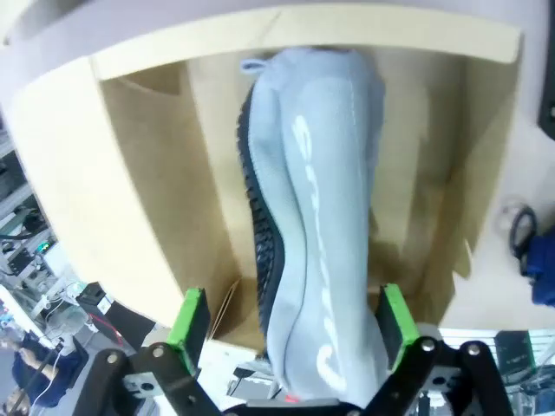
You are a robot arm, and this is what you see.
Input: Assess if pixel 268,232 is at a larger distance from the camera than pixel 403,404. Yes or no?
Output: Yes
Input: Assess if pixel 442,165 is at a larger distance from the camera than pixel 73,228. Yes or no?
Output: No
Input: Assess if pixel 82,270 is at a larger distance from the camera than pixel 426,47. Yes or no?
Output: Yes
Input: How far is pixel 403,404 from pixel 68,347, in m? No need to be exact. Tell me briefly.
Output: Straight-line distance, pixel 403,404 to pixel 68,347: 2.45 m.
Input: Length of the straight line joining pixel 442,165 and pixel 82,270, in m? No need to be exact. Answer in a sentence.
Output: Pixel 82,270 lies at a distance from pixel 442,165 of about 0.39 m.
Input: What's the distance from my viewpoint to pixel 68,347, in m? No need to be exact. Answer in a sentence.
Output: By my estimate, pixel 68,347 is 1.75 m from the camera.
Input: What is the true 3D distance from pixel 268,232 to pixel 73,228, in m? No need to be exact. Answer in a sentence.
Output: The segment joining pixel 268,232 and pixel 73,228 has a length of 0.20 m.
